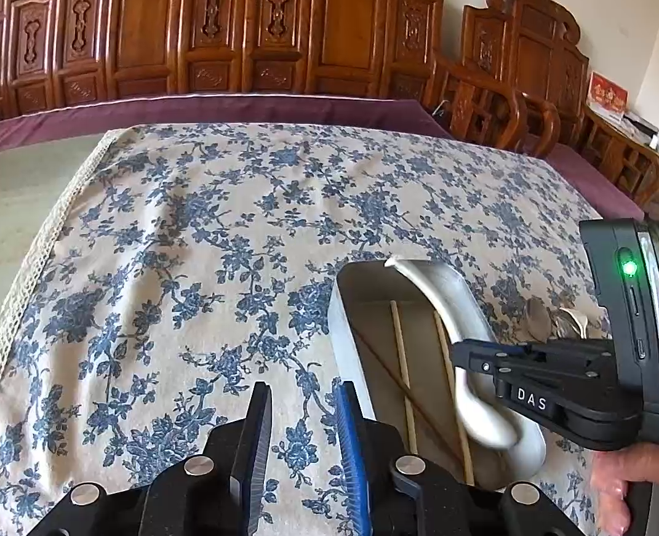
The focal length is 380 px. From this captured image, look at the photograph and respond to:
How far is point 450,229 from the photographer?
0.489m

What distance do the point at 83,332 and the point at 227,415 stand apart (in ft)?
0.512

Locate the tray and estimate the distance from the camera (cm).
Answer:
(343, 324), 28.2 cm

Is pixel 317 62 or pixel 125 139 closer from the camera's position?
pixel 125 139

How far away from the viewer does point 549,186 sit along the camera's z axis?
702 mm

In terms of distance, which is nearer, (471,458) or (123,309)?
(471,458)

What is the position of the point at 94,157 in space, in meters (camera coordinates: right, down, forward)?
(-0.375, -0.188, 0.509)

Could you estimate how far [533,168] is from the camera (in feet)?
2.498

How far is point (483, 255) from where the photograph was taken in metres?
0.459

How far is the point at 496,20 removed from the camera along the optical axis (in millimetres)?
1172

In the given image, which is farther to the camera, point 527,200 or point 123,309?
point 527,200

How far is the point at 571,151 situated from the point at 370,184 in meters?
1.329

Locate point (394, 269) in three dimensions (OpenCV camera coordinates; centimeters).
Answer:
(5.9, 0.1, 33.7)

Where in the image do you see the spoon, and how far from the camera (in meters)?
[487, 425], 0.247 meters

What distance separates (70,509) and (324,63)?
53.91 inches

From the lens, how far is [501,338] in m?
0.357

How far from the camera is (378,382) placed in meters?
0.297

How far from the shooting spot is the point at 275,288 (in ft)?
1.180

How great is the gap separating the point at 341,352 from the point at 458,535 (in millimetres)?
239
